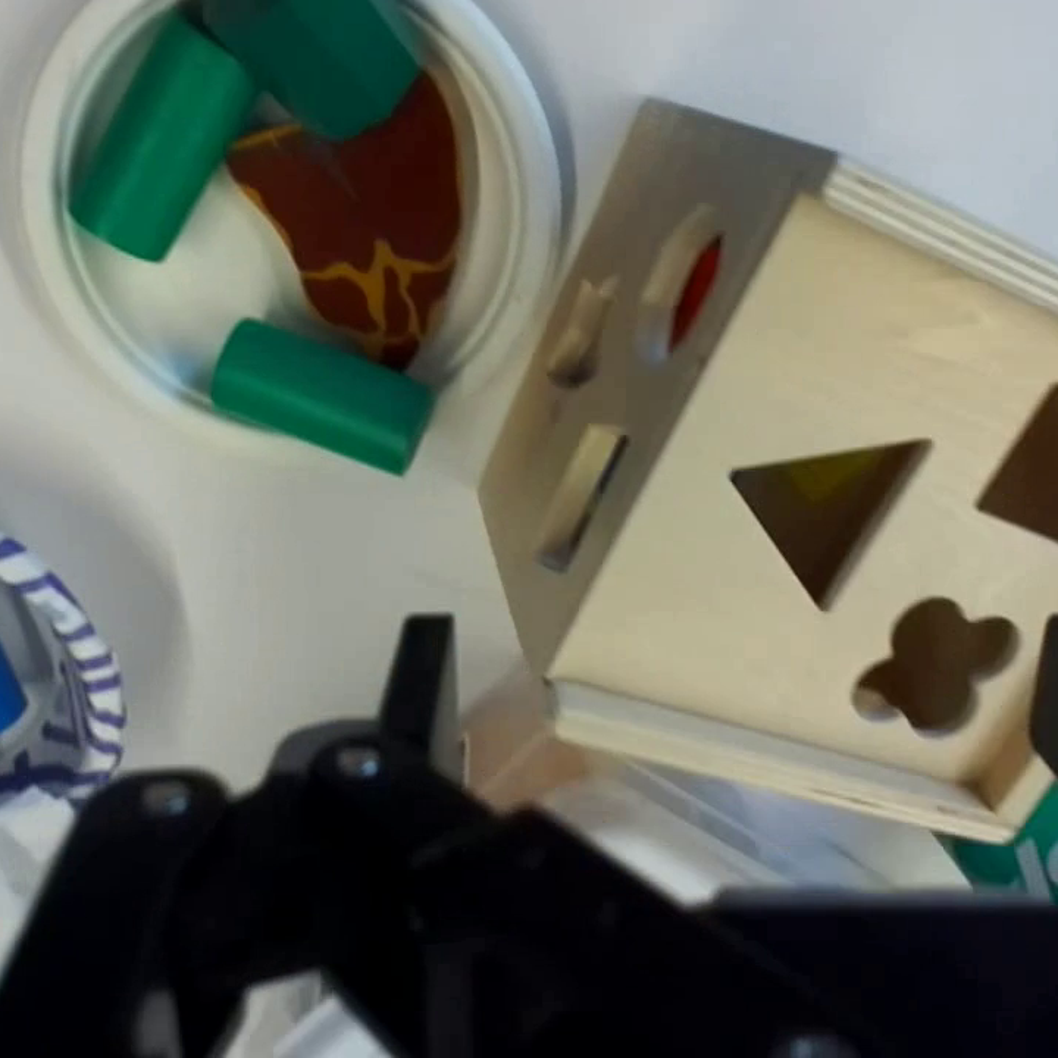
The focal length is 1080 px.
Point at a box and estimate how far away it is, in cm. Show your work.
Position in the image: (679, 588)
Edges: (732, 780), (994, 234)
Span in the image = √((994 - 732)² + (780 - 234)²) = 606 px
True span ≈ 13.9 cm
Depth = focal length · true span / span in the image = 1080 · 13.9 / 606 = 24.8 cm
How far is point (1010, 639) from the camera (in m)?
0.283
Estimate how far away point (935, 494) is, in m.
0.253
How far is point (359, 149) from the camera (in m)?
0.304
